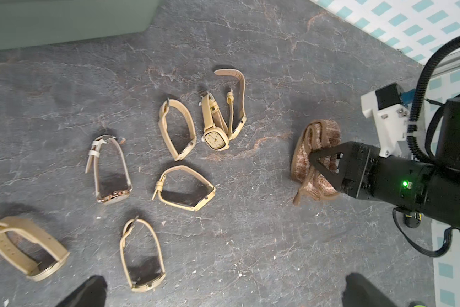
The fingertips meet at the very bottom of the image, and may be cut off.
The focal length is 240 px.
From the tips of the fingers, how far is it to the watch seen at (120, 195)? Give it in millimeters.
about 212 mm

how far till the fingertips are even with the beige strap seen at (20, 226)
Give it in millimeters.
about 115 mm

How much left-right adjustment before the fingers are lined up with the beige strap seen at (20, 226)? Give it in millimeters.
left: 198 mm

